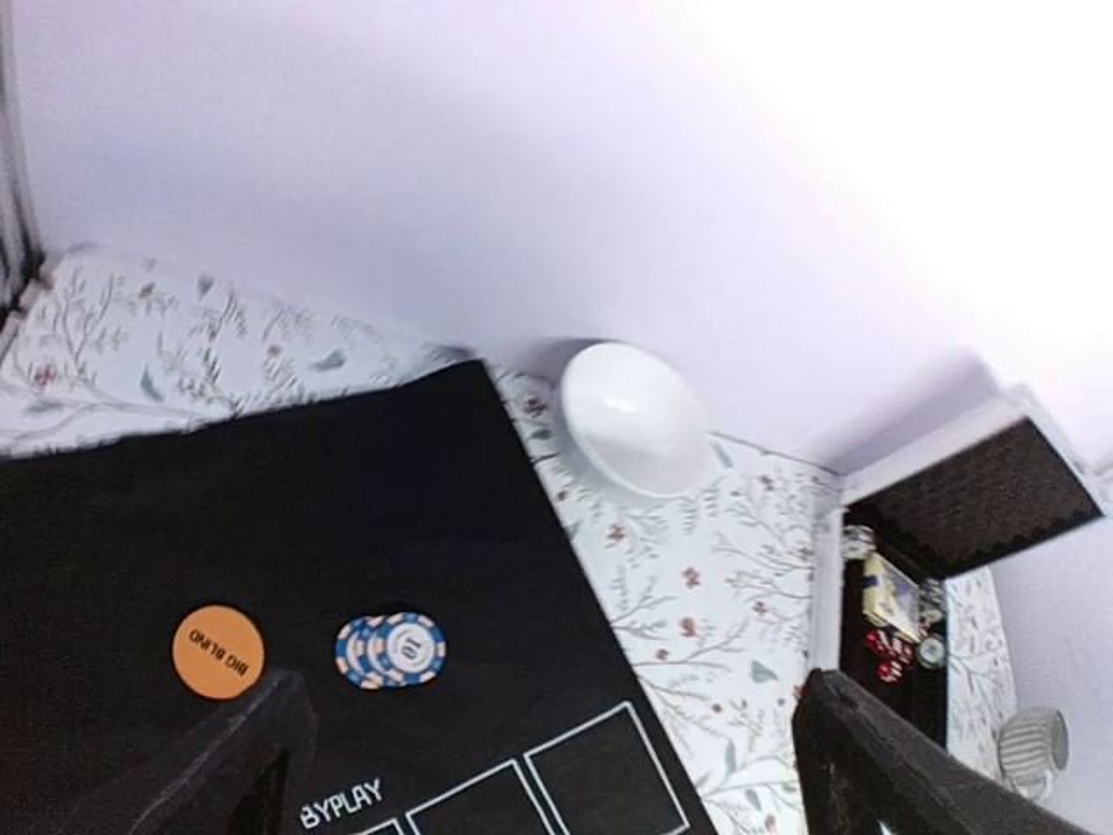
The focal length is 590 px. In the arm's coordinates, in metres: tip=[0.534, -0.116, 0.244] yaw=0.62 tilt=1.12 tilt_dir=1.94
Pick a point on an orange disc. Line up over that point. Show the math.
Orange disc: at (218, 644)
Going straight down, the gripper lands at: (346, 738)
Gap right in the picture ≈ -0.073 m
Gap up in the picture ≈ 0.036 m
Picture right, in the arm's axes = (cos(yaw), sin(yaw)) = (cos(0.62), sin(0.62)) = (0.814, 0.581)
Picture up, in the arm's axes = (-sin(yaw), cos(yaw)) = (-0.581, 0.814)
Move = gap right × picture right + gap up × picture up = -0.073 × (0.814, 0.581) + 0.036 × (-0.581, 0.814) = (-0.080, -0.013) m
Goal = tip + move = (0.534, -0.116) + (-0.080, -0.013) = (0.454, -0.129) m
Length of the move = √((-0.080)² + (-0.013)²) = 0.081 m
Lined up before moving (within 0.02 m)? 0.081 ≥ 0.02, so no
